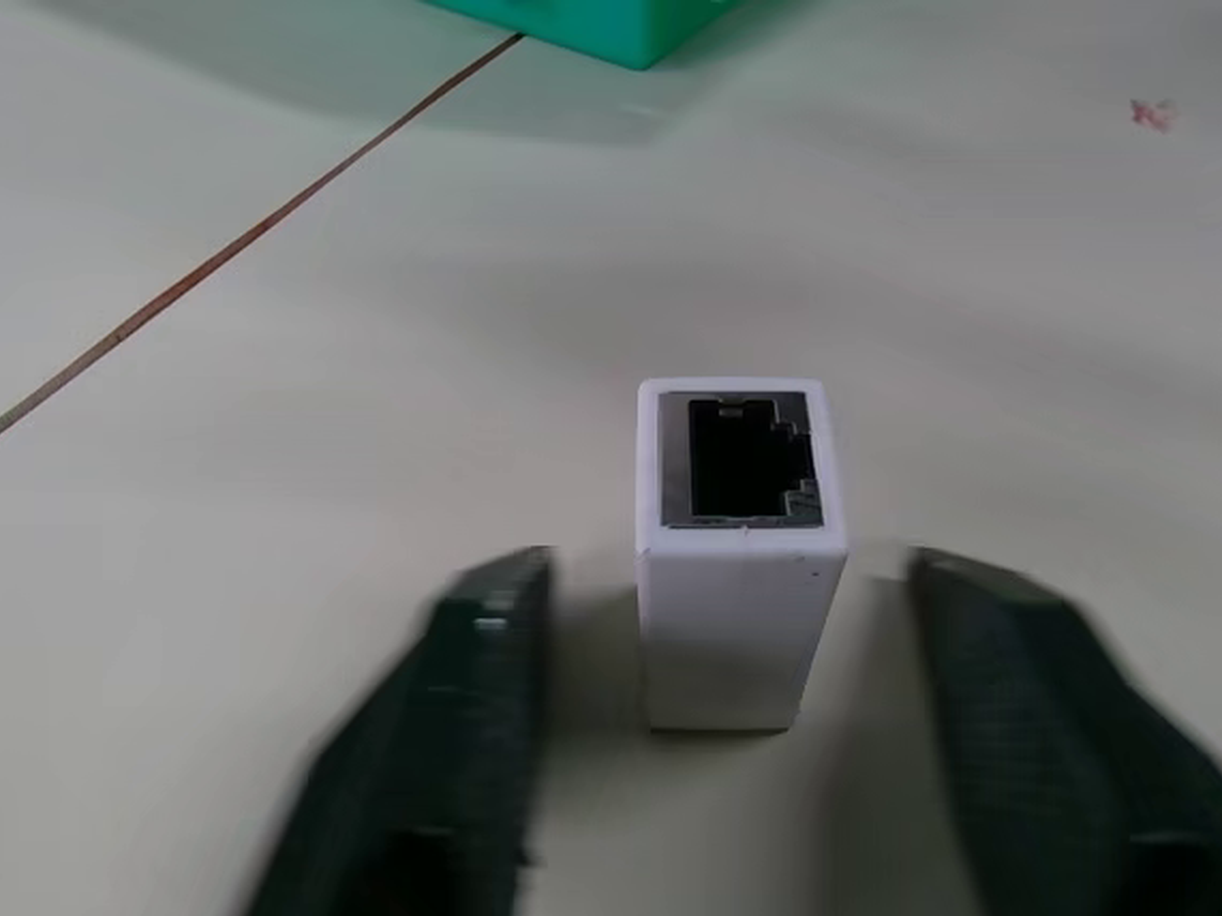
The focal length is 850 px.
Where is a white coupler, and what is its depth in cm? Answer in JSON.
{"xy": [739, 553], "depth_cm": 7.3}
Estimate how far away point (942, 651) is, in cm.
9.4
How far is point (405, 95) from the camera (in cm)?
17.3
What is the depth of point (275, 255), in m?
0.142
